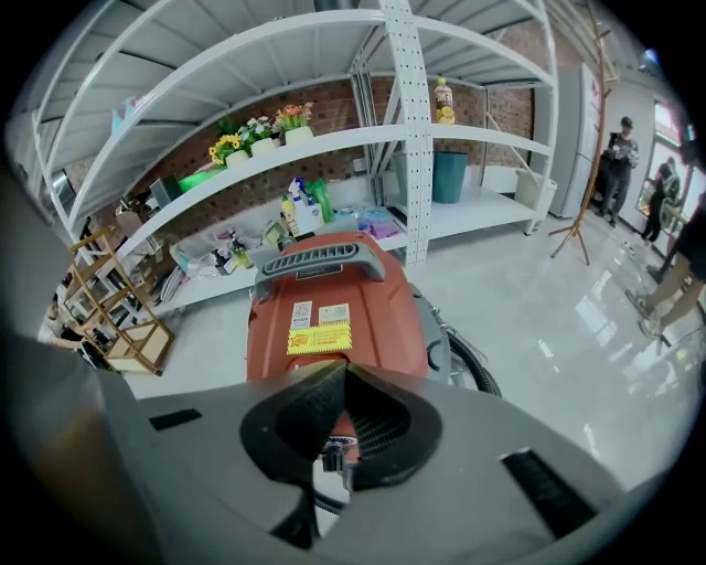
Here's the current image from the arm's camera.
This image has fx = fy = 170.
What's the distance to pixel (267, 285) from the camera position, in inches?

6.9 inches

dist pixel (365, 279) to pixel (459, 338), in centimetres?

54.2 centimetres

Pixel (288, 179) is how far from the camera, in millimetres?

1003 millimetres

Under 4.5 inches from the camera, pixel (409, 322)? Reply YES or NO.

NO

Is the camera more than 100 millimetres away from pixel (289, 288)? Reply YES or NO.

YES

